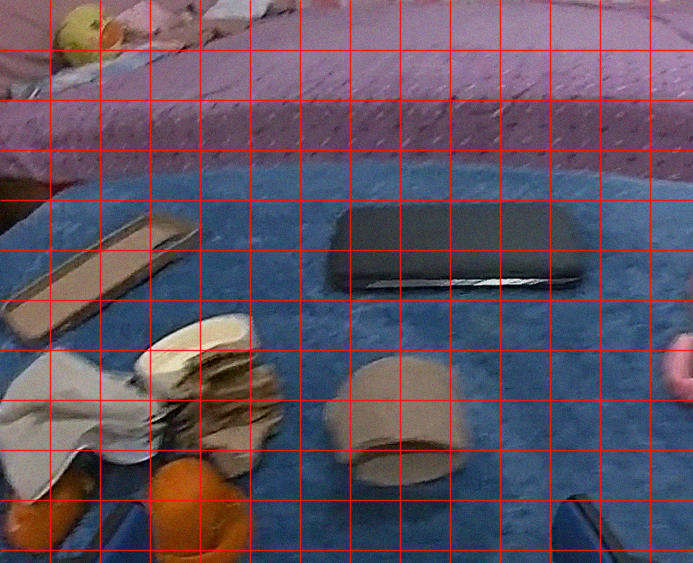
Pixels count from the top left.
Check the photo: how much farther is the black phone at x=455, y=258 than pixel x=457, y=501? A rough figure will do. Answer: 0.13 metres.
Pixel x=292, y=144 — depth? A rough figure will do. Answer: 1.06 metres.
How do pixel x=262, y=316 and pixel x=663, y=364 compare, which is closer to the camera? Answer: Pixel x=663, y=364.
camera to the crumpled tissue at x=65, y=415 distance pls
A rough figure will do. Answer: 0.24 metres.
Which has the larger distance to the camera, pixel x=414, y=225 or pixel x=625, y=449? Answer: Pixel x=414, y=225.
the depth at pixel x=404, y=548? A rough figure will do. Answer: 0.20 metres.
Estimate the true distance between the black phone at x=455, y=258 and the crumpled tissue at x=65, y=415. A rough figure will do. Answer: 0.23 metres.
